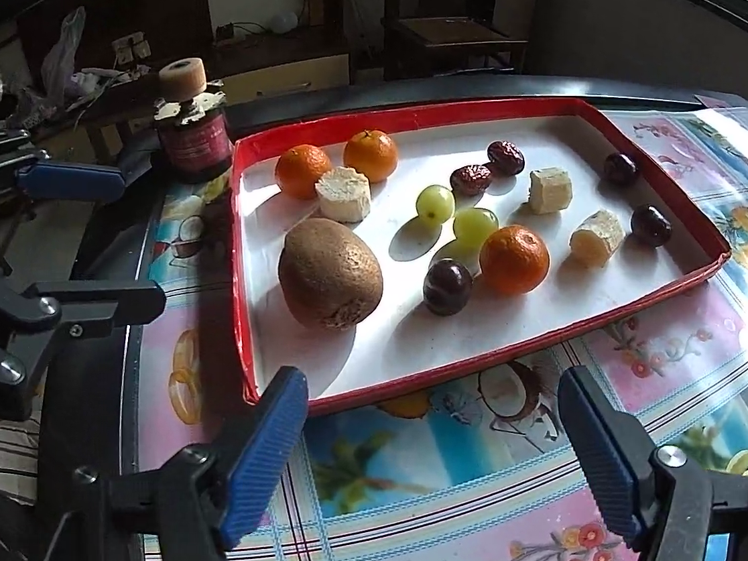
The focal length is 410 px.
Would sliding the green grape at pixel (474, 222) a little rightward in the image bring it nearer to the kiwi?
(A) no (B) yes
Answer:
A
After rotating the frame by 180°, which direction from the green grape at pixel (474, 222), right or left, would you look to find the kiwi?
(A) left (B) right
Answer:
B
